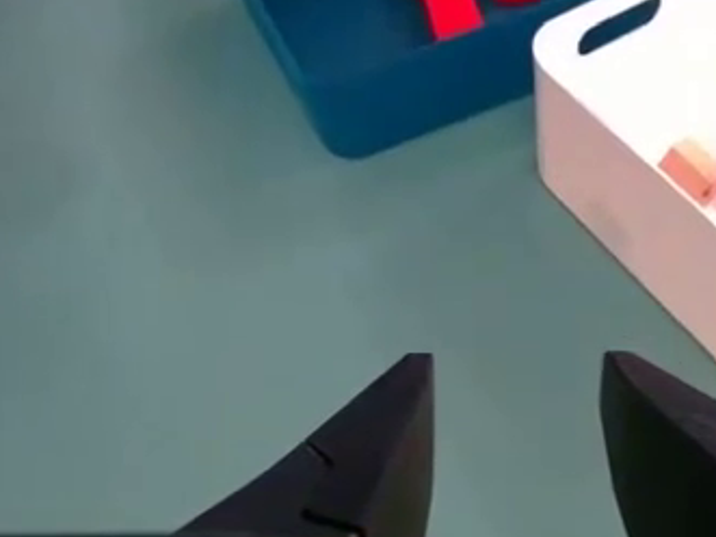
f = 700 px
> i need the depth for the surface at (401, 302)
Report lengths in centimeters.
34.4 cm
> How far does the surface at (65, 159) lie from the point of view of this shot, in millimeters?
420 mm
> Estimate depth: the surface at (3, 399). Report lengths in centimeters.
34.2 cm
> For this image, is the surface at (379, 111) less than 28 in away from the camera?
Yes
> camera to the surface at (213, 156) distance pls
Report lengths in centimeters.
40.8 cm
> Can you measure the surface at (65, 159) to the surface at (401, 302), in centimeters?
21.0 cm
